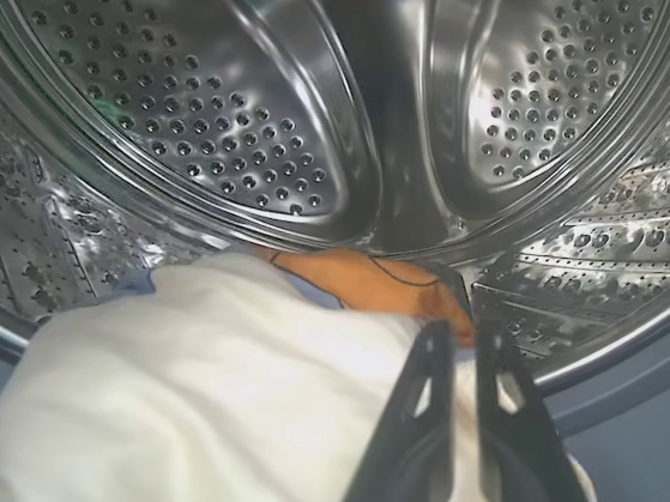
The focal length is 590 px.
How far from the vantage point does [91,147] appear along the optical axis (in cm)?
46.9

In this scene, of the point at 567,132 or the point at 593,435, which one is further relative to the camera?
the point at 567,132

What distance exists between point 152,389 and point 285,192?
352 millimetres

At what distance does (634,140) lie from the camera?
422mm

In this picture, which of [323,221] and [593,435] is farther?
[323,221]

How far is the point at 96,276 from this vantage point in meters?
0.392

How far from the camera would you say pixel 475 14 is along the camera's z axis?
1.325 feet

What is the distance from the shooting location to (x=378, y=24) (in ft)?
1.324

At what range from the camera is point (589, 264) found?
399 mm

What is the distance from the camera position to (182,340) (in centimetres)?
17.1

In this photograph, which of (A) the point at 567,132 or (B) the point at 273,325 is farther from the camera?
(A) the point at 567,132

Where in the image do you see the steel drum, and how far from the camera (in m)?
(194, 50), 0.439 m

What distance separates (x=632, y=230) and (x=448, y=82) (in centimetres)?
17.1

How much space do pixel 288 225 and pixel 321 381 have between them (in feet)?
1.168

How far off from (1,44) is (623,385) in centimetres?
44.1

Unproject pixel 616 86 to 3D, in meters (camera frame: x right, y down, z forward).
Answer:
(0.221, -0.133, 0.434)

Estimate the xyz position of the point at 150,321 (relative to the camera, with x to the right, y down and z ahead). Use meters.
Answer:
(-0.050, 0.020, 0.179)

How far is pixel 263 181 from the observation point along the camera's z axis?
1.612ft
